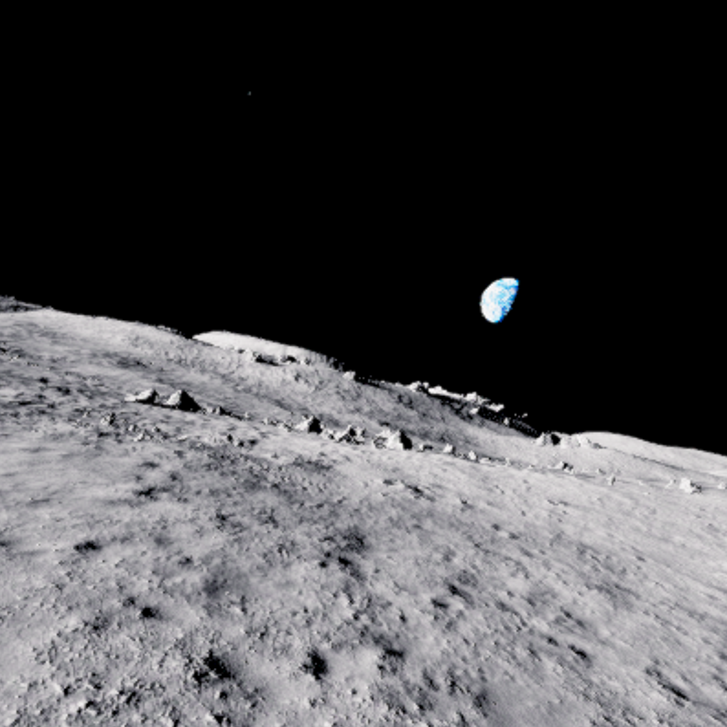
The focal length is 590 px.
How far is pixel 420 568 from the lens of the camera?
1113cm

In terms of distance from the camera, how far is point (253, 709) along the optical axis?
5704 millimetres

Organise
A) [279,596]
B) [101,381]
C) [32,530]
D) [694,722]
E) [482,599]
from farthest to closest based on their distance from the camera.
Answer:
[101,381], [482,599], [32,530], [279,596], [694,722]

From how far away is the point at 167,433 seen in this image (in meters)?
24.5

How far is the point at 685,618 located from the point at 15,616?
10579mm

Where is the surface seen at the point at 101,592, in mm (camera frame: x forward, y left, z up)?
(7534, 3078, -2719)

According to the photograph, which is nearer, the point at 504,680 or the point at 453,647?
the point at 504,680

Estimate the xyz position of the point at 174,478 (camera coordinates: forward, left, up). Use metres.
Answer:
(14.97, 4.49, -2.78)

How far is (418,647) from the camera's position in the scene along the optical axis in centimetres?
767

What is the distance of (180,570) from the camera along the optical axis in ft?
28.7

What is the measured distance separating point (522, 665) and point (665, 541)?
11.3m

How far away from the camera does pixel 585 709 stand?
22.4 feet

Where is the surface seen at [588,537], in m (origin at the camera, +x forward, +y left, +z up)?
(16.17, -6.33, -4.83)

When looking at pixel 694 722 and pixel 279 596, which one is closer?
pixel 694 722

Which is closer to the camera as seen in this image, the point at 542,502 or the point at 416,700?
the point at 416,700

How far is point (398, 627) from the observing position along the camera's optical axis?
8195 mm

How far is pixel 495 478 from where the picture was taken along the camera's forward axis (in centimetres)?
2521

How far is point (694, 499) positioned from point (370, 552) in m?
18.4

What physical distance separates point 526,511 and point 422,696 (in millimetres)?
13088

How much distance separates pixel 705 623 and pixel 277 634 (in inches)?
319

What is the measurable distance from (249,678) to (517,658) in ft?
12.0

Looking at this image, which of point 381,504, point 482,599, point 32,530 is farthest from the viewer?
point 381,504

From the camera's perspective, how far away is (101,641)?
6.37m
